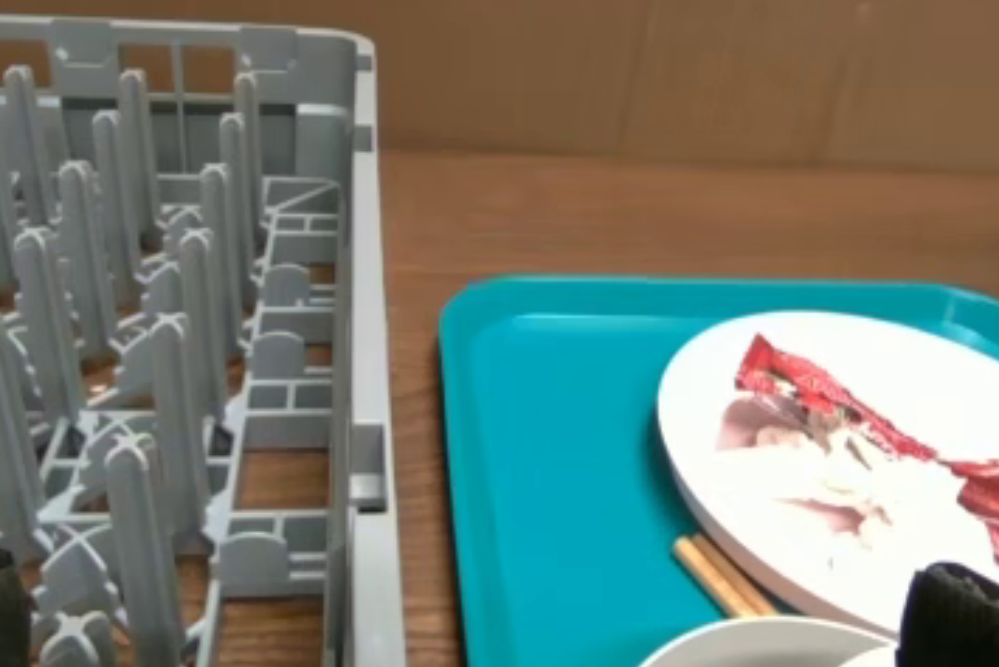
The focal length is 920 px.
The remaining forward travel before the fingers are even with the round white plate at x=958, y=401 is 25.8 cm.
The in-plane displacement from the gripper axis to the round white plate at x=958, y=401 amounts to 21.0 cm to the right and 14.8 cm down.
